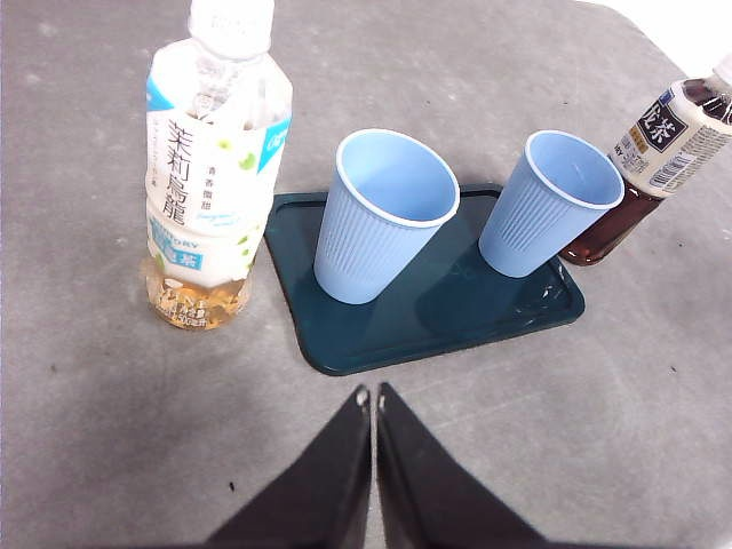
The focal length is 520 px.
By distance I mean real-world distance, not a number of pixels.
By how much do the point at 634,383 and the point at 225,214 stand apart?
37.0 cm

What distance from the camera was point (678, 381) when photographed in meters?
0.466

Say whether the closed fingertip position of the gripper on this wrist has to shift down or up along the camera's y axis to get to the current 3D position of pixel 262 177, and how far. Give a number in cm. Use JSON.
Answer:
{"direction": "up", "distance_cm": 7.8}

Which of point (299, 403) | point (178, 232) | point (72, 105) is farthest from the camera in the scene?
point (72, 105)

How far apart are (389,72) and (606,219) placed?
0.299 m

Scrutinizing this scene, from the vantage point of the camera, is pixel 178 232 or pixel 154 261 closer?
pixel 178 232

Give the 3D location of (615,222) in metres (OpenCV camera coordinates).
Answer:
(0.218, -0.048, 0.471)

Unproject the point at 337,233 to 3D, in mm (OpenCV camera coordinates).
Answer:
(-24, -27, 336)

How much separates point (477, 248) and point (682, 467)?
239 mm

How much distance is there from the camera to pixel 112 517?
0.267 meters

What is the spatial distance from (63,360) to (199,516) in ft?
0.393

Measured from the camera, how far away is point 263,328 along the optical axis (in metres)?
0.358

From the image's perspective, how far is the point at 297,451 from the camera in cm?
31.8

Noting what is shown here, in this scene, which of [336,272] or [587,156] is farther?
[587,156]

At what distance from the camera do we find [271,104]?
23.4 cm

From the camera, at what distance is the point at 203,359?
33.2 centimetres

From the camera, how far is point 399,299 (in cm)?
40.9

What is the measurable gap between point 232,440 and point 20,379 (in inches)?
4.78

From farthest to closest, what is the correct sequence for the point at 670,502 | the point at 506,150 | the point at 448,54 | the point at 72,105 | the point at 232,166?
1. the point at 448,54
2. the point at 506,150
3. the point at 72,105
4. the point at 670,502
5. the point at 232,166

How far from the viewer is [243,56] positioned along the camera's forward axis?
8.67 inches

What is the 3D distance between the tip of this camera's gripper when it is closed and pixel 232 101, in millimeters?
158

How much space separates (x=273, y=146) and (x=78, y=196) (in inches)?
8.09

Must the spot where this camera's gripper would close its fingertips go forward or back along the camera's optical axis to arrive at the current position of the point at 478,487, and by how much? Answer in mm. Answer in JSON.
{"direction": "back", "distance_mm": 45}

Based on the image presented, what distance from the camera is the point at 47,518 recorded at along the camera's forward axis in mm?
257

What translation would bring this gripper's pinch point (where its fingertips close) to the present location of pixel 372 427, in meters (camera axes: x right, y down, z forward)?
(-0.002, 0.045, 0.130)

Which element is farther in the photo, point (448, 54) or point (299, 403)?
point (448, 54)

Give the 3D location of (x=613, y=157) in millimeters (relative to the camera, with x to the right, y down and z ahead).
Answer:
(207, -102, 452)
